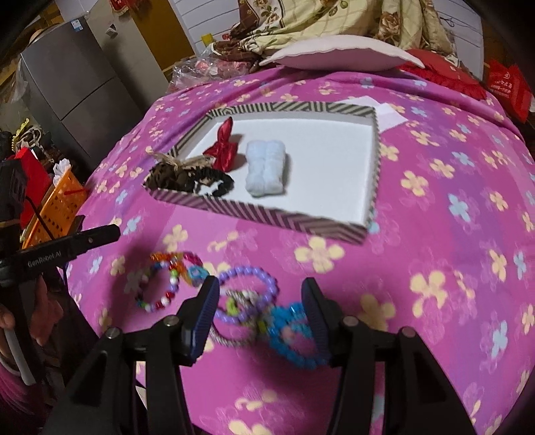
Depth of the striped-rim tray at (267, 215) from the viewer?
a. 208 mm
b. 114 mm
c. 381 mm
a
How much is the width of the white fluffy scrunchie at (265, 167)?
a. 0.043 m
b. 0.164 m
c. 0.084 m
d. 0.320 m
a
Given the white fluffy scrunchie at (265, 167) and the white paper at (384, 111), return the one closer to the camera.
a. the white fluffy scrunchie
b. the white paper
a
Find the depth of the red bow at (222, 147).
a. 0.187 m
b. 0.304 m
b
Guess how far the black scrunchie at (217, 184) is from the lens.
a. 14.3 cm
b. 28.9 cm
b
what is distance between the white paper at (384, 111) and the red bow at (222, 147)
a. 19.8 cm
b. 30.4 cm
b
